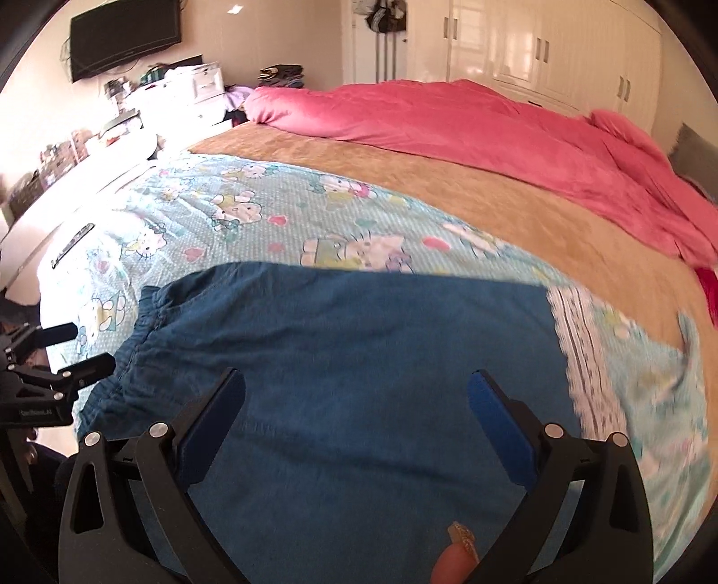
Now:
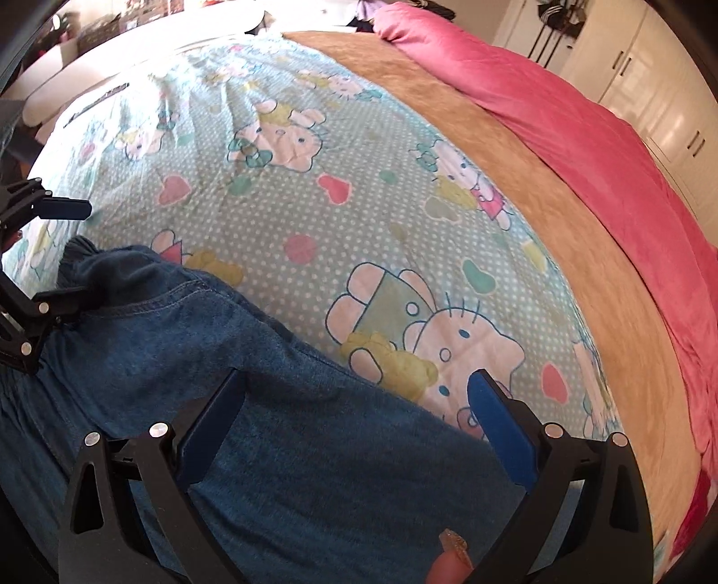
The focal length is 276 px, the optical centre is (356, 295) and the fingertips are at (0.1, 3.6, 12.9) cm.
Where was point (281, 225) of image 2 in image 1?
[261, 243]
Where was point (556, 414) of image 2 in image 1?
[455, 263]
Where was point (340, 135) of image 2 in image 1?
[267, 197]
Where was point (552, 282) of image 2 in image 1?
[413, 206]
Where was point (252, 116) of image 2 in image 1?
[213, 207]
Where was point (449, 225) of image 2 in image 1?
[341, 210]
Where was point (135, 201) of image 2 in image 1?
[172, 267]
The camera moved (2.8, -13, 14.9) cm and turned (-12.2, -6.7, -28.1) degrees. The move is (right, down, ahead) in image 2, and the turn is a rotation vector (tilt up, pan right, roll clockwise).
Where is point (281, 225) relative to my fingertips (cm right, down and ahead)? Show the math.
Same point in image 1: (261, 243)
Lens distortion: too large to triangulate
Depth by eye ≈ 17.3 cm
Right of the camera ≈ -4.9 cm
Down from the camera ≈ -4.6 cm
Offset = (right, down, depth) - fingertips = (-4.9, -4.6, 17.3) - (0.1, 3.6, 12.9) = (-5.0, -8.2, 4.4) cm
Between the fingers? no
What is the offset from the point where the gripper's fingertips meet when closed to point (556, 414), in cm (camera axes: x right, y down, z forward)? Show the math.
Same point in image 1: (455, 263)
Lens distortion: too large to triangulate
Depth by eye ≈ 14.1 cm
Right of the camera ≈ 13.9 cm
Down from the camera ≈ 8.3 cm
Offset = (right, down, depth) - fingertips = (13.9, 8.3, 14.1) - (0.1, 3.6, 12.9) = (13.8, 4.7, 1.2) cm
Between the fingers? no
